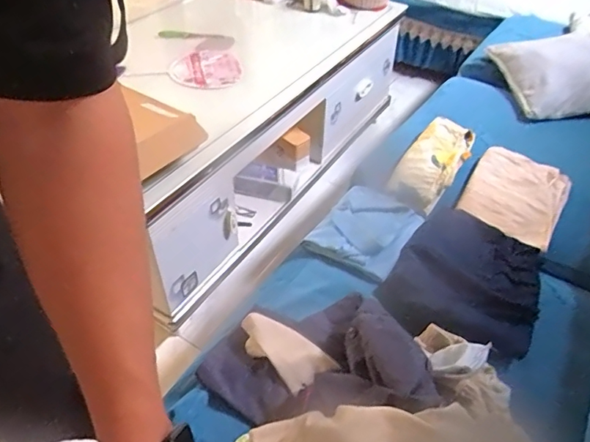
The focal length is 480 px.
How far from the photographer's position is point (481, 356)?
64.6cm

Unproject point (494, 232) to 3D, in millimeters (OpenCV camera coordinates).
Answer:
(432, 25, 1009)

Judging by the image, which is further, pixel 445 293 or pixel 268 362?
pixel 445 293

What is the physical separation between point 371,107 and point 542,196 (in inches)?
35.56

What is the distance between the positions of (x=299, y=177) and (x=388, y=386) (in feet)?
3.825

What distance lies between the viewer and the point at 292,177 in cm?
172.0

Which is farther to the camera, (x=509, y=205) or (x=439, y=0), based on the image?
(x=439, y=0)

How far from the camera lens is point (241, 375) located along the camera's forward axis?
2.424ft

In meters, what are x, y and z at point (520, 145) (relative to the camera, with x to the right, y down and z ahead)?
(0.669, -0.225, 1.376)

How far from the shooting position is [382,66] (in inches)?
76.33

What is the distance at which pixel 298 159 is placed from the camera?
163.8 centimetres

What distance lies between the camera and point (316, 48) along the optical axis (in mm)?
1851

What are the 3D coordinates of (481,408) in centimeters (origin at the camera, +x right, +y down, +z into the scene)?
(25.0, 25.3, 62.6)

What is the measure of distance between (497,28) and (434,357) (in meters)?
1.869

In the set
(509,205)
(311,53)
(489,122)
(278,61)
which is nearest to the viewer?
(509,205)

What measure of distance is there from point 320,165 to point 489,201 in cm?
76.3

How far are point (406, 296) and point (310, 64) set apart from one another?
1.329 m

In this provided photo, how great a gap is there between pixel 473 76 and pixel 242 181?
89.4 cm

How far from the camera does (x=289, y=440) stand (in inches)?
23.53

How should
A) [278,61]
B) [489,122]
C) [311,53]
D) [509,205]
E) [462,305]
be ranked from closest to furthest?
[462,305], [509,205], [489,122], [311,53], [278,61]

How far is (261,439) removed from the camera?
2.044ft

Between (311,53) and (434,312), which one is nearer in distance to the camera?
(434,312)

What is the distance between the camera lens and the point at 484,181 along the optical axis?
1109mm
